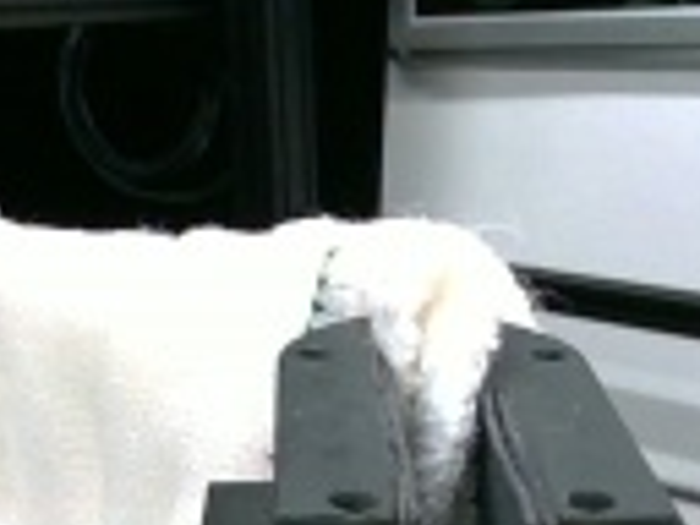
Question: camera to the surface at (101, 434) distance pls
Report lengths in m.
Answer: 0.170 meters

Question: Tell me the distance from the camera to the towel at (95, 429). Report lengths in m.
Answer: 0.170 meters

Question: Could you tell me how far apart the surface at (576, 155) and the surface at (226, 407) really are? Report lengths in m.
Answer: 1.447 meters

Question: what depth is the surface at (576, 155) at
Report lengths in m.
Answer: 1.553 meters

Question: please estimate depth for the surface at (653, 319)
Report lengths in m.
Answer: 1.184 meters

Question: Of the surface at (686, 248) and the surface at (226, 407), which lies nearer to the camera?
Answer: the surface at (226, 407)

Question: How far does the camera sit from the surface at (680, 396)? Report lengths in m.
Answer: 1.528 meters

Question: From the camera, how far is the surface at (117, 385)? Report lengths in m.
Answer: 0.166 meters

